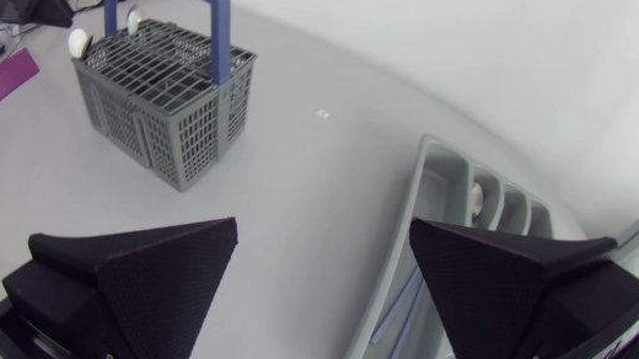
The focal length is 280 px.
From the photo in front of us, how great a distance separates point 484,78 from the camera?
0.529 m

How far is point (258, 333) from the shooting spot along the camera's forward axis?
0.233m

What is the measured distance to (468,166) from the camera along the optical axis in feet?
1.226

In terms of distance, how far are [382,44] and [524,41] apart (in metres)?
0.339

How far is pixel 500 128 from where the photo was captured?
584mm

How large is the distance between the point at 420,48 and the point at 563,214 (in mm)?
530

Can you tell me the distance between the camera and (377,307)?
235mm

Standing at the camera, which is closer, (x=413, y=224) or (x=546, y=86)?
(x=413, y=224)

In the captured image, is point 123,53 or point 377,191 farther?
point 377,191

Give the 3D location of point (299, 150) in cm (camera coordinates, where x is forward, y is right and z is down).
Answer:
(39.3, -2.9, -4.1)

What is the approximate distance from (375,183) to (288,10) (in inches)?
21.24

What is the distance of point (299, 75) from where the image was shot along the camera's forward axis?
1.704 feet

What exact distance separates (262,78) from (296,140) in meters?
0.167

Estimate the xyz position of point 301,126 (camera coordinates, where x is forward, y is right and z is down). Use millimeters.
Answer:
(426, -28, -82)

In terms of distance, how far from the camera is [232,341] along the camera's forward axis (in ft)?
0.727

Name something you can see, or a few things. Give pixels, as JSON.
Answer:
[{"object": "grey mesh basket", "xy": [166, 92]}, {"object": "spoon", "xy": [474, 197]}, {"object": "grey organizer", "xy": [418, 192]}]

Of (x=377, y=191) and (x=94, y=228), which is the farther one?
(x=377, y=191)

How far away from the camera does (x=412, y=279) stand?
0.992 ft
